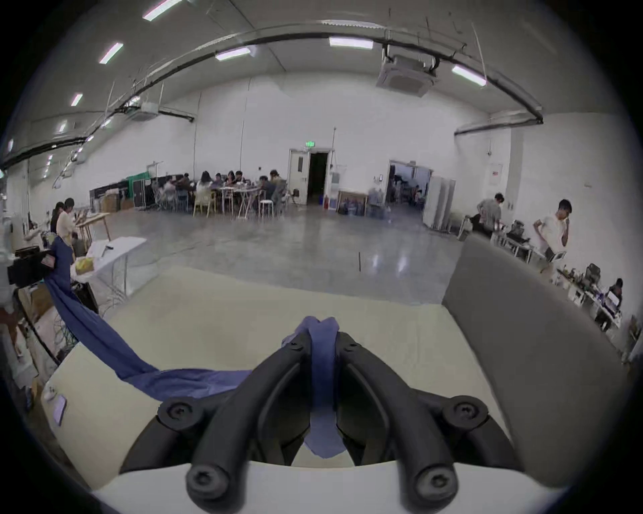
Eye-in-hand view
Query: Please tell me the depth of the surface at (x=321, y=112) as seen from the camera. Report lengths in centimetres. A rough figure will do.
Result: approx. 542 centimetres
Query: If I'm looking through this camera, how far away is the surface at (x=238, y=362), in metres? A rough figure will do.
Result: approx. 0.61 metres
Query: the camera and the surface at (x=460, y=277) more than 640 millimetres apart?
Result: yes
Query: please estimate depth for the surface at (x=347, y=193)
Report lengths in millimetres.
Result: approx. 6109 millimetres
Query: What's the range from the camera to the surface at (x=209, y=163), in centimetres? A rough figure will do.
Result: approx. 638 centimetres
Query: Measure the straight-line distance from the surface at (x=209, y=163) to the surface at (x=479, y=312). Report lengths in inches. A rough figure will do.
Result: approx. 349 inches
